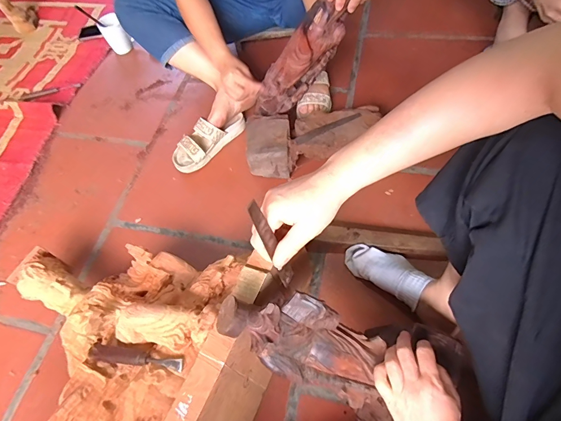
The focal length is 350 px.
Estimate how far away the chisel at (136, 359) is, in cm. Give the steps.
Edge pixels: (89, 349), (184, 363)
Physical span: about 14.5 cm
Apparent span = sqrt((184 - 89)^2 + (363 - 349)^2) = 96 px
Depth = focal length * physical span / apparent span = 350 * 14.5 / 96 = 52.9 cm
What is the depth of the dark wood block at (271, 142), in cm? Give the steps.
Edge pixels: (268, 116), (268, 177)
Physical span: about 15.0 cm
Apparent span = 177 - 116 = 61 px
Depth = focal length * physical span / apparent span = 350 * 15.0 / 61 = 86.1 cm
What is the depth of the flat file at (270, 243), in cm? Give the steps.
Edge pixels: (248, 204), (288, 286)
Physical span: about 10.1 cm
Apparent span = sqrt((288 - 248)^2 + (286 - 204)^2) = 91 px
Depth = focal length * physical span / apparent span = 350 * 10.1 / 91 = 38.8 cm
